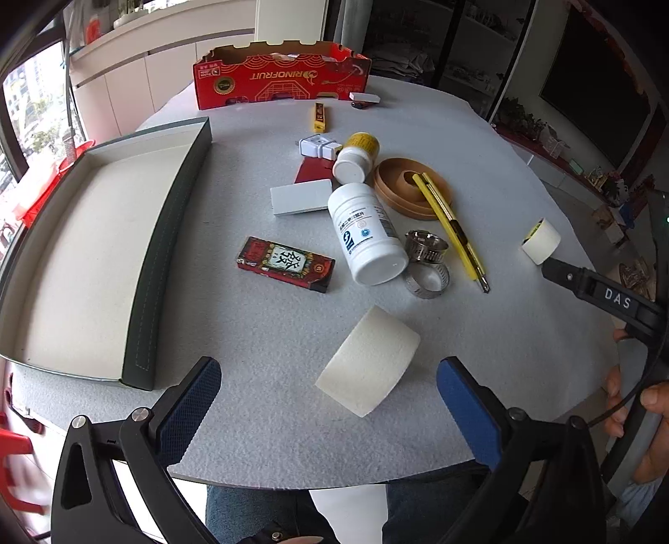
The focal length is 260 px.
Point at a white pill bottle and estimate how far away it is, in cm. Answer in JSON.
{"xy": [372, 248], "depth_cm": 15.1}
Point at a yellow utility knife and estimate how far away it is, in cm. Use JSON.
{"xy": [475, 270], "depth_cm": 19.4}
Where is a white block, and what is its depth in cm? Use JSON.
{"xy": [307, 195], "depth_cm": 19.3}
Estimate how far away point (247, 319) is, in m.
0.16
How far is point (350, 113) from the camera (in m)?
0.33
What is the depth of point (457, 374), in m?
0.09
